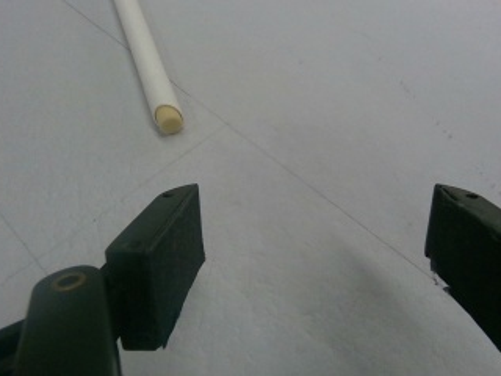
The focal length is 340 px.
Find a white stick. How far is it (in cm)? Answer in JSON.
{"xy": [158, 93], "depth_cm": 15.3}
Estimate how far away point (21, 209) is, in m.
0.131
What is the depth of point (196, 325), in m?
0.112
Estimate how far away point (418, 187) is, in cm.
14.9
